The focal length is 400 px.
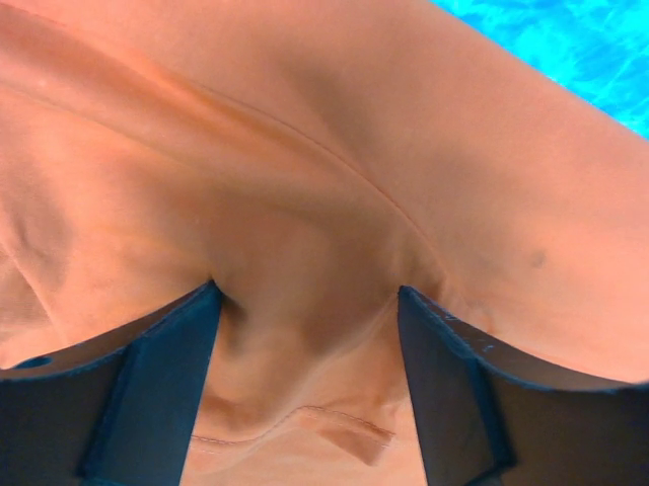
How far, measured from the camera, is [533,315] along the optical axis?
16.2cm

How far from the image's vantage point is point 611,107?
0.136 metres

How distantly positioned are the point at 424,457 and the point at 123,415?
0.262ft

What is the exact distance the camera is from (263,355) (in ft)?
0.507

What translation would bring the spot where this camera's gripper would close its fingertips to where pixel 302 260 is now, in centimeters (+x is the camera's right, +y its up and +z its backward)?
(-0.1, 1.2, 0.8)

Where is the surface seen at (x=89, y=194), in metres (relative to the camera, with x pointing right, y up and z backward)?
(-0.075, 0.016, -0.127)

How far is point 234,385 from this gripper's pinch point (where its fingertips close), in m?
0.049

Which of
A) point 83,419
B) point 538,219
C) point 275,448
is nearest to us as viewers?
point 83,419

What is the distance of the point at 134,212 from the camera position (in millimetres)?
130

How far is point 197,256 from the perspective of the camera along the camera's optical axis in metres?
0.137

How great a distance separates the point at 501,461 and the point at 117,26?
0.139 meters

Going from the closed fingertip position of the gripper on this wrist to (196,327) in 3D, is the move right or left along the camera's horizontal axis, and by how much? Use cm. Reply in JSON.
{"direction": "left", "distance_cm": 3.3}

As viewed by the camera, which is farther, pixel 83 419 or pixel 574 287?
pixel 574 287

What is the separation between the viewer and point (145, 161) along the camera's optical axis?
12.5 centimetres

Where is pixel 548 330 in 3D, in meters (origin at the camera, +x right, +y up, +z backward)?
(0.095, -0.036, -0.166)

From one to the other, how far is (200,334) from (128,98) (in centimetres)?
7.5

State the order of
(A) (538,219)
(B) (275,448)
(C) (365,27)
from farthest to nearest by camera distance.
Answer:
(B) (275,448) > (A) (538,219) > (C) (365,27)

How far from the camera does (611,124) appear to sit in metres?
0.134

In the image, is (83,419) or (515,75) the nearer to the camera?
(83,419)

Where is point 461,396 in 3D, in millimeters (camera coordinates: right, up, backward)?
(28, -31, -81)

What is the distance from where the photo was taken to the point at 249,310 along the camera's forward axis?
0.146 metres

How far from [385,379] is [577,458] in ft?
0.393

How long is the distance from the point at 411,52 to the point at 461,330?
82 mm

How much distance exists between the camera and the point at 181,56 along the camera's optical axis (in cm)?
11.4

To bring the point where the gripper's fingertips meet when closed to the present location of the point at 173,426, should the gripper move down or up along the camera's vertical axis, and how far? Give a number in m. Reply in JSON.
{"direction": "down", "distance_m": 0.032}

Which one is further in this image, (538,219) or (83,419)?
(538,219)

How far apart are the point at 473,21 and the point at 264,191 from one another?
82 millimetres
